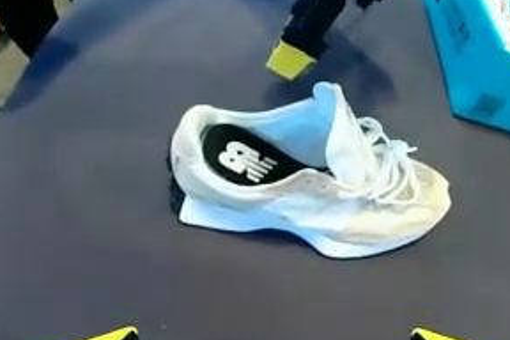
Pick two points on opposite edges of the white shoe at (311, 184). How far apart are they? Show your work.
True span ≈ 15.4 cm
Edges: (296, 101), (324, 256)
Apparent span = √((324 - 296)² + (256 - 101)²) = 158 px
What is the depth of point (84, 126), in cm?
41.7
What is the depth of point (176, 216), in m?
0.38
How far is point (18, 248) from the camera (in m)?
0.34
